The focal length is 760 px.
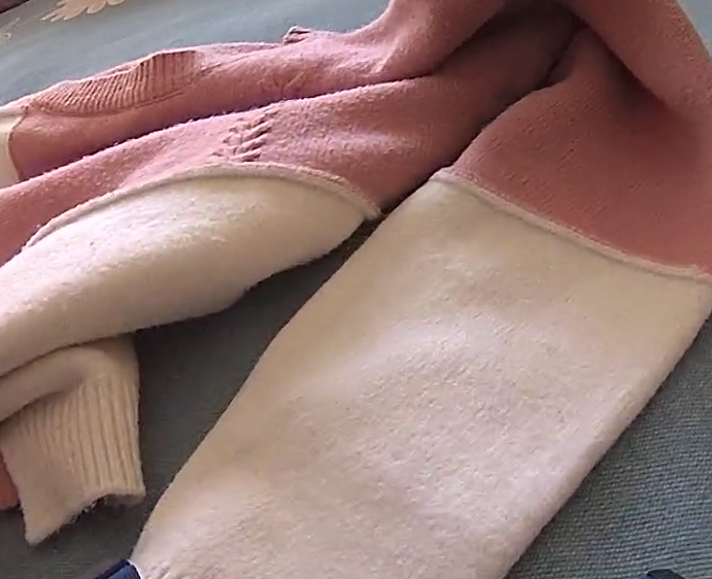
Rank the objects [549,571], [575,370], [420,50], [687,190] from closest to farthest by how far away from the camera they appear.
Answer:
[549,571] < [575,370] < [687,190] < [420,50]

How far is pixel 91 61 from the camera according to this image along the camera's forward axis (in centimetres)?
56.6

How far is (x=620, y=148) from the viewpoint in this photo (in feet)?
0.833

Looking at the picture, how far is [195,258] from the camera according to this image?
23.9cm

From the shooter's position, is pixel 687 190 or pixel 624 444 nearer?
pixel 624 444

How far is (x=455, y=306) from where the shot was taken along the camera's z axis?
0.761 ft

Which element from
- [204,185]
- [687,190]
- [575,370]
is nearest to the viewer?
[575,370]

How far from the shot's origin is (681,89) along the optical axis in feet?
0.783

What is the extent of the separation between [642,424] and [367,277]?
0.331 feet

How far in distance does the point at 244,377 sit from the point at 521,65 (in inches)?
6.94

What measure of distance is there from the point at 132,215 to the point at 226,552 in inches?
4.82

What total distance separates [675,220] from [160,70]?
26.4cm

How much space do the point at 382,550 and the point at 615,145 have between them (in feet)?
0.533

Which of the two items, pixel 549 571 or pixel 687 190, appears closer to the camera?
pixel 549 571

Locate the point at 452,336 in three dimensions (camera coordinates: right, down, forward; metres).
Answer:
(0.028, 0.014, 0.223)

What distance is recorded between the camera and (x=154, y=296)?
0.771 feet

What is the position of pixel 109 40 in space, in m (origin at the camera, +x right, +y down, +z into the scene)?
(-0.203, -0.210, 0.593)

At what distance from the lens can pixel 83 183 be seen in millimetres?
320

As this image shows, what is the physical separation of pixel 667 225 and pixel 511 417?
0.084m

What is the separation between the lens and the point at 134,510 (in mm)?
213

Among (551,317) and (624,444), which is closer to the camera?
(624,444)

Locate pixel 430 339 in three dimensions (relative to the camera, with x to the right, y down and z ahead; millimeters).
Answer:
(22, 15, 224)

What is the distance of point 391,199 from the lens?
27.8 centimetres
